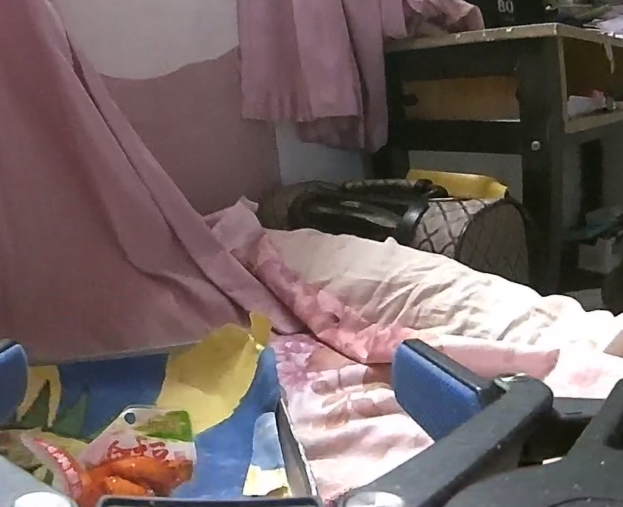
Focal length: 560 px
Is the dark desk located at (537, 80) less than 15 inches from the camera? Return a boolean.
false
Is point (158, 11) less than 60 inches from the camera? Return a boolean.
true
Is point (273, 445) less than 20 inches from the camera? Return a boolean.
true
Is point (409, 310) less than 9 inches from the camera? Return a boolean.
false
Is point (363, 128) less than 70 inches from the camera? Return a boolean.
true
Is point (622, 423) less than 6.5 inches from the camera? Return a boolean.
true
